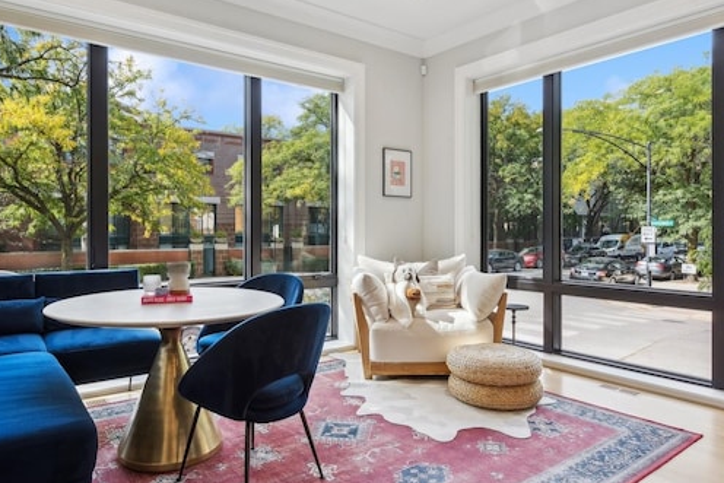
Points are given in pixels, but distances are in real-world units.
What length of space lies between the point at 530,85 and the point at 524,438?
9.83 feet

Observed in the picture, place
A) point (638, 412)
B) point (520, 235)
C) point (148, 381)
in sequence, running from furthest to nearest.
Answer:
point (520, 235), point (638, 412), point (148, 381)

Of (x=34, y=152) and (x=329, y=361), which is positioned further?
(x=329, y=361)

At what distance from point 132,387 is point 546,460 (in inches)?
105

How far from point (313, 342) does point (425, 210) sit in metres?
3.19

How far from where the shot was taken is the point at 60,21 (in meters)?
3.26

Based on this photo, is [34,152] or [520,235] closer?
[34,152]

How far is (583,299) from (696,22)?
2032mm

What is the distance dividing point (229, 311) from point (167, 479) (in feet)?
2.59

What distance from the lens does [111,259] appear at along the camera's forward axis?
11.8 ft

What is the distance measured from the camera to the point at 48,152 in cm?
336

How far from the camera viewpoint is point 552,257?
4243 millimetres

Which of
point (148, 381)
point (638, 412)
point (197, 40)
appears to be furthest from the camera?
point (197, 40)

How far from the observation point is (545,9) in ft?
13.2

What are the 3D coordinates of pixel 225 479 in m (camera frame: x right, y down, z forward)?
(-0.60, 1.05, 2.24)

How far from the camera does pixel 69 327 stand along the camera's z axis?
3.18 m

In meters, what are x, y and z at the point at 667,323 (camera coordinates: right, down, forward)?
(2.13, 0.57, 3.64)

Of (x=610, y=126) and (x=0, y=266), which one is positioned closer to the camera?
(x=0, y=266)

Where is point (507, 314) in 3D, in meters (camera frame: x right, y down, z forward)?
(1.28, 0.64, 4.56)

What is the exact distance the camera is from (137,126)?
12.1 feet

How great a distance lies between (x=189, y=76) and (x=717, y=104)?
11.9 feet

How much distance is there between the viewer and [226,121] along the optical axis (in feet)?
13.6

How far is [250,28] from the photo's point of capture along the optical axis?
400 centimetres
